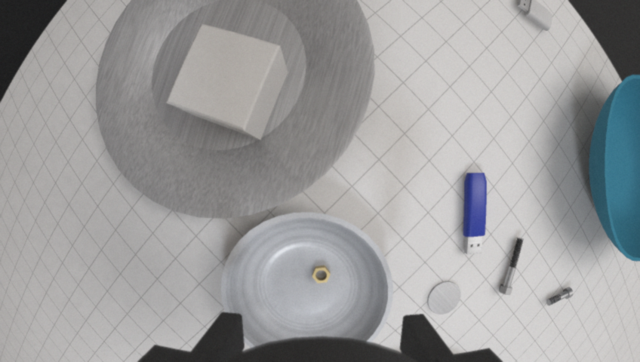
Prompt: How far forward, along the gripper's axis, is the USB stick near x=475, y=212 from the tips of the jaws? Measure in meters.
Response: 0.051m

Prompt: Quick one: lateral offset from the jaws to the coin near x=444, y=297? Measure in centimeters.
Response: 8.3cm right

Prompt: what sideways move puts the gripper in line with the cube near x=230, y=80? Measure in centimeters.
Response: 4.3cm left

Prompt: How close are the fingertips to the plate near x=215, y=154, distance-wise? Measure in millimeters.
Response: 119mm

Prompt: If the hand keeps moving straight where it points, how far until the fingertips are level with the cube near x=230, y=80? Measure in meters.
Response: 0.005m

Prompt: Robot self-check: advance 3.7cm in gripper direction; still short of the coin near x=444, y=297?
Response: yes

